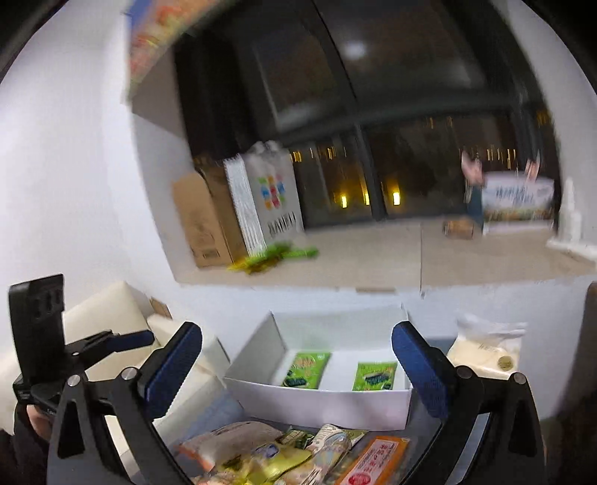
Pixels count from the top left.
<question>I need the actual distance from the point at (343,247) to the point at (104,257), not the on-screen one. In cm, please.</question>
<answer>131.4 centimetres</answer>
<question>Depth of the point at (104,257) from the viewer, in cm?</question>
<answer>101.7 centimetres</answer>
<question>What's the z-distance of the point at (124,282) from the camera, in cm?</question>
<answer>104.4 centimetres</answer>
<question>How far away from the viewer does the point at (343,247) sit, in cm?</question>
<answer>73.9 centimetres</answer>
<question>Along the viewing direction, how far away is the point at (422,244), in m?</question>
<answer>0.586 metres</answer>
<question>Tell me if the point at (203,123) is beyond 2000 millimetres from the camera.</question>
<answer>no</answer>
